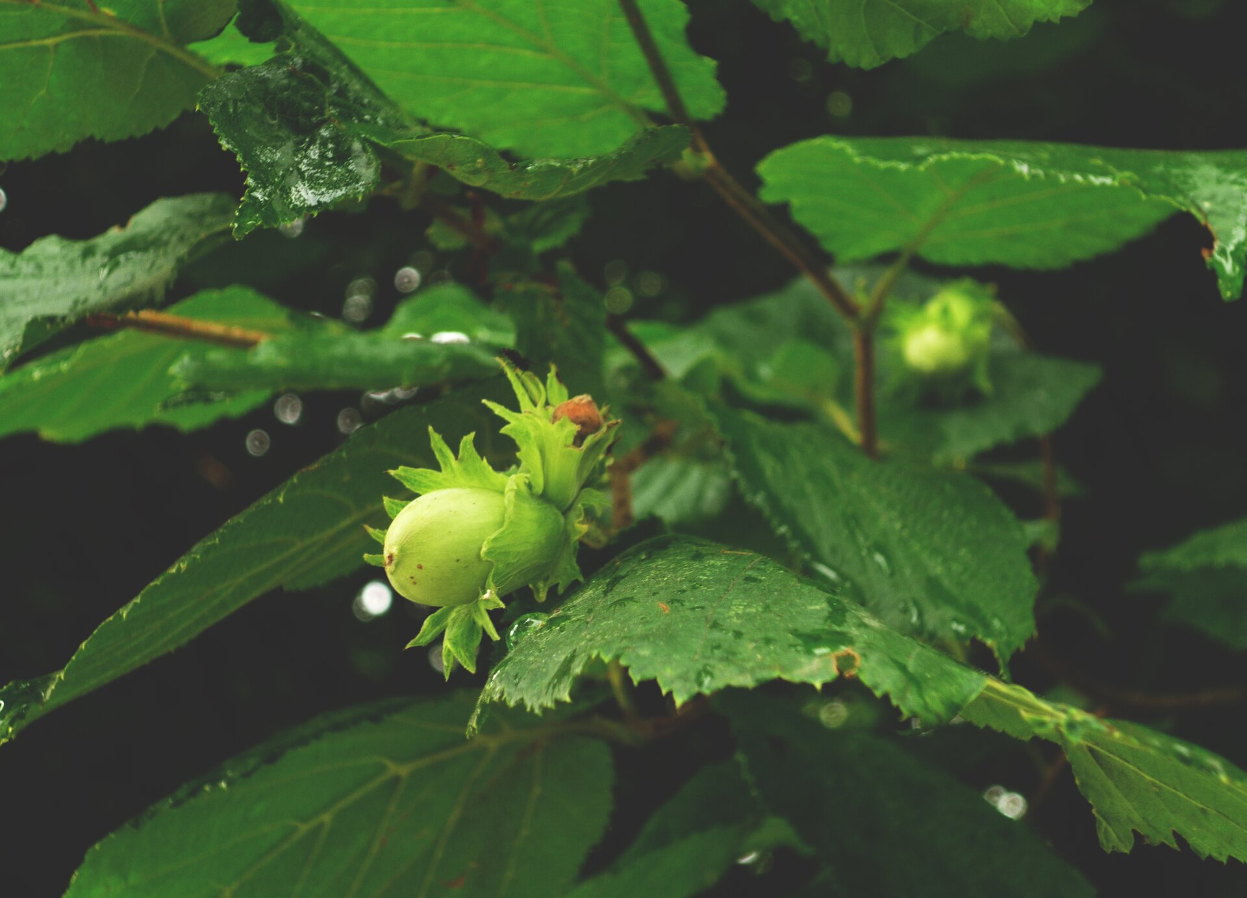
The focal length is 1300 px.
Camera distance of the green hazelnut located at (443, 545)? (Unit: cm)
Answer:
16.2 centimeters
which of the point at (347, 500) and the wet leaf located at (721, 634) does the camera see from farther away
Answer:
the point at (347, 500)
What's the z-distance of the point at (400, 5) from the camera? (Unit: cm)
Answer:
20.5 centimeters
